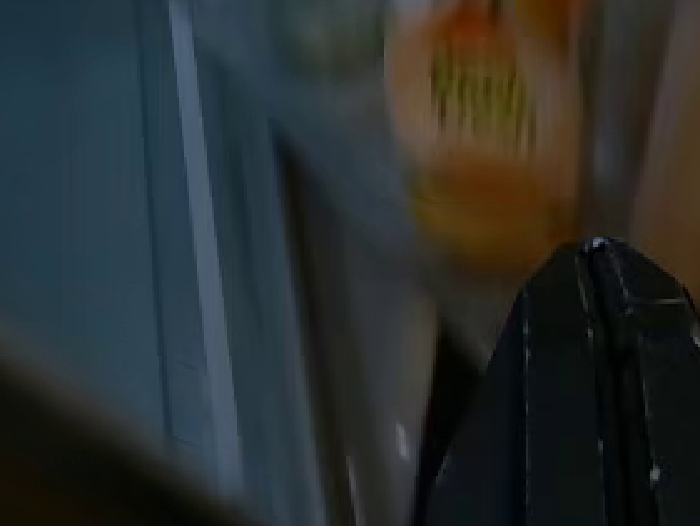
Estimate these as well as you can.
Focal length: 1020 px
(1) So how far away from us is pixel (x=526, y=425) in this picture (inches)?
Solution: 3.0 in
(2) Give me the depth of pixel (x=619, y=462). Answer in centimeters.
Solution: 7.2 cm
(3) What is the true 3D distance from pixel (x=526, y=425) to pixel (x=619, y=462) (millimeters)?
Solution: 8 mm
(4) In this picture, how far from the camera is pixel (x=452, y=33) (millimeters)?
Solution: 319 mm
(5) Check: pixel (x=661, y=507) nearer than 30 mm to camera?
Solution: no
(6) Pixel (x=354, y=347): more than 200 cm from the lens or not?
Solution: no
